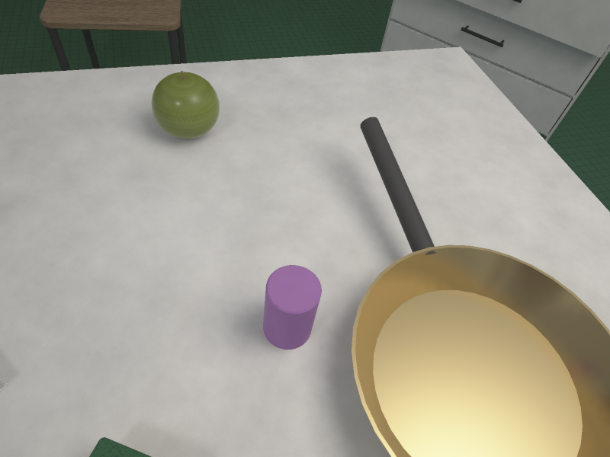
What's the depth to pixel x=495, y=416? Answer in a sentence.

The estimated depth of pixel x=495, y=416 from the camera is 14.8 inches.

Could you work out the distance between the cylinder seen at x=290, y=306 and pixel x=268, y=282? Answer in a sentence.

The distance from the cylinder seen at x=290, y=306 to pixel x=268, y=282 is 1.1 inches.

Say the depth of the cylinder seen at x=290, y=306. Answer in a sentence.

From where the picture was taken, the cylinder seen at x=290, y=306 is about 13.5 inches away.

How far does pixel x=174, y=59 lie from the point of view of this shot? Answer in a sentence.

The estimated depth of pixel x=174, y=59 from the camera is 62.4 inches.

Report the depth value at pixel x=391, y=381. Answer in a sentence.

The estimated depth of pixel x=391, y=381 from the camera is 15.1 inches.

